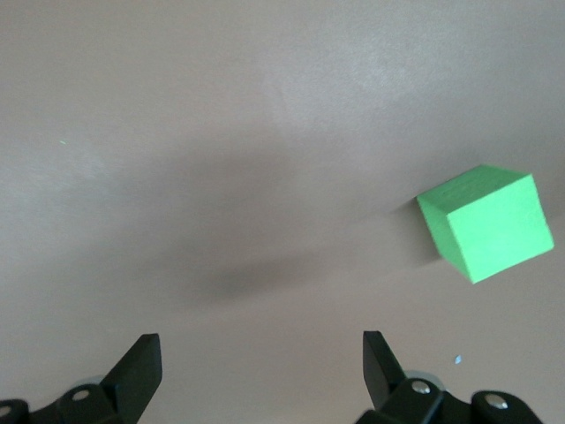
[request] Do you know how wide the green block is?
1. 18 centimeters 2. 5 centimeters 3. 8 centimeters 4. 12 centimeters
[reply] 3
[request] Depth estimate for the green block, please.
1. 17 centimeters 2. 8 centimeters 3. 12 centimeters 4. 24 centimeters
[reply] 4
